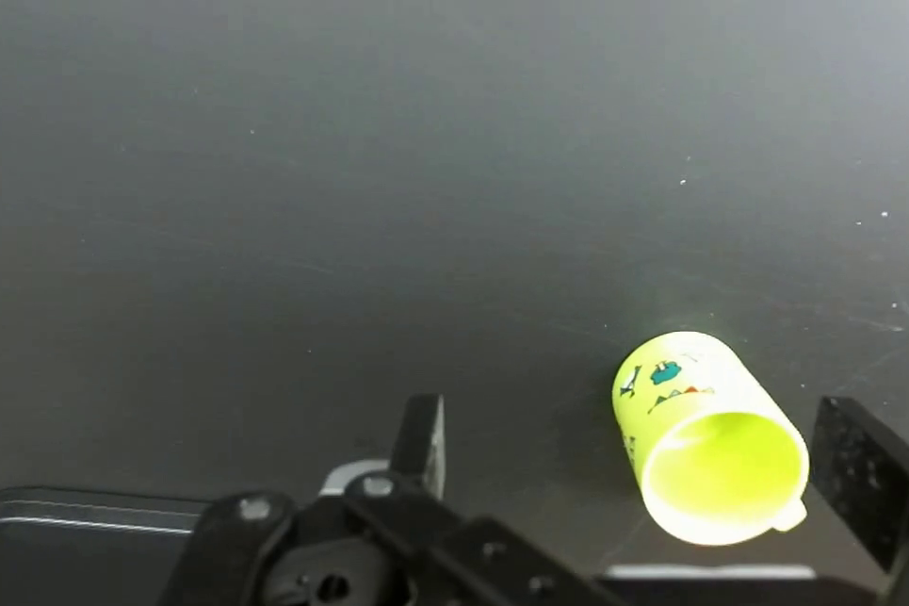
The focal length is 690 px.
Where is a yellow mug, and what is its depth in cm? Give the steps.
Location: (714, 444)
Edge pixels: (682, 332), (743, 540)
Size in the image = √((743 − 682)² + (540 − 332)²) = 217 px
Physical size ≈ 12.4 cm
Depth = focal length × physical size / size in the image = 690 × 12.4 / 217 = 39.4 cm
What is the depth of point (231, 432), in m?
0.447
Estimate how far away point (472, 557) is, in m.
0.091
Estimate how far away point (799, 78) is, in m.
0.369
